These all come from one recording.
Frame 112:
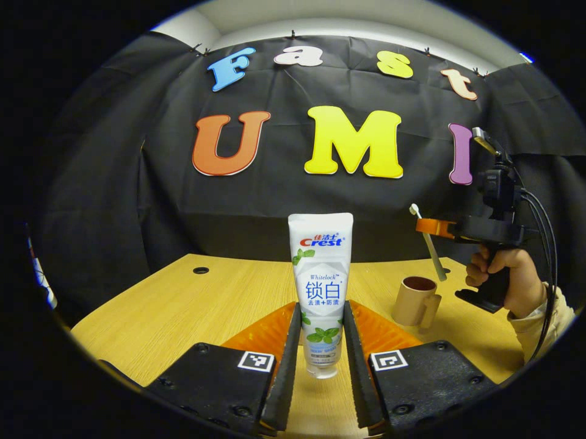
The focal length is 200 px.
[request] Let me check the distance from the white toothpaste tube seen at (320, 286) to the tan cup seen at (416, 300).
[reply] 27.2 centimeters
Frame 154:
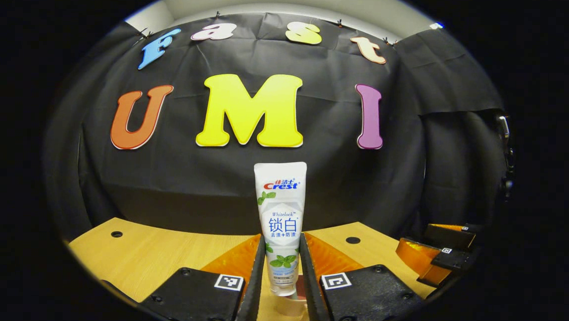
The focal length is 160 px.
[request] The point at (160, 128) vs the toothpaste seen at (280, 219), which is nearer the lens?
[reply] The toothpaste seen at (280, 219)
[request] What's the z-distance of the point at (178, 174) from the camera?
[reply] 41.2 centimeters
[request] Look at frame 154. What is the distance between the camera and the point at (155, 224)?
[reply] 38.1 centimeters
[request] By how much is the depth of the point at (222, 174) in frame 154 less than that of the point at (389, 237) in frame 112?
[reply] 17.5 centimeters
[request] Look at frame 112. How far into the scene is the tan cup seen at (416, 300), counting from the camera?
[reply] 26.0 centimeters
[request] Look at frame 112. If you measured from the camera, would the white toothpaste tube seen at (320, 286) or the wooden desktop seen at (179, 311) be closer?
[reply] The white toothpaste tube
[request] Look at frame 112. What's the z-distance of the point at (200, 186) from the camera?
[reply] 61.7 centimeters
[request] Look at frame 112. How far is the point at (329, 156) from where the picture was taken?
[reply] 61.1 centimeters
